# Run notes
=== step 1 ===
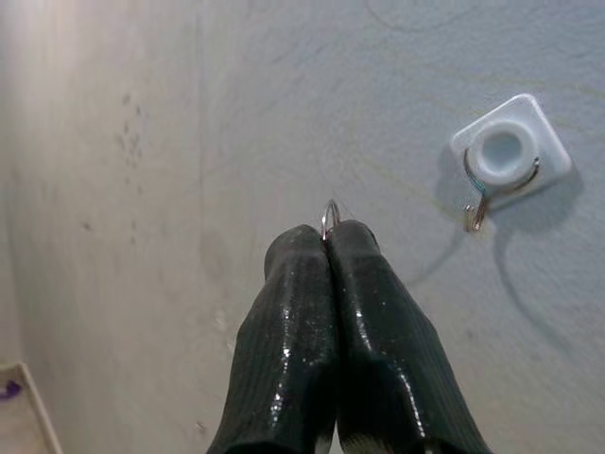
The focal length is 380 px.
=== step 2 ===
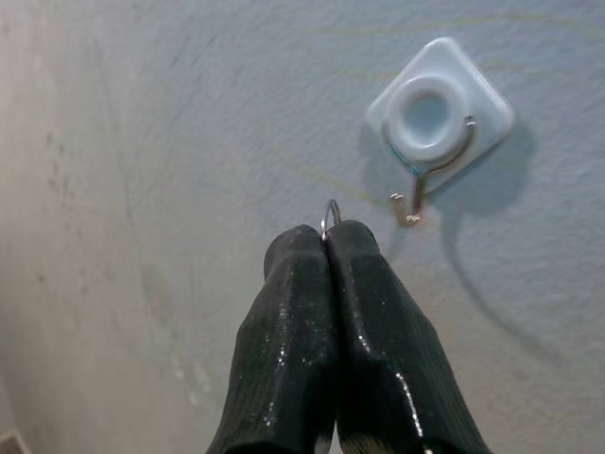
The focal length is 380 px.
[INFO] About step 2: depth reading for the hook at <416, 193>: 138 millimeters.
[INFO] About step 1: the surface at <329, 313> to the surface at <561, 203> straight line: 137 millimeters.
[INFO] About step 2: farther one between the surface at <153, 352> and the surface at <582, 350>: The surface at <153, 352>.
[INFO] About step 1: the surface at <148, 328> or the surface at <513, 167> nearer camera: The surface at <513, 167>.
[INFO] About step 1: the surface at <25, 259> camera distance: 1011 millimeters.
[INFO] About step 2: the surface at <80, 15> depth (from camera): 281 millimeters.
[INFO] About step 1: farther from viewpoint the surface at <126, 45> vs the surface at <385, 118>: The surface at <126, 45>.
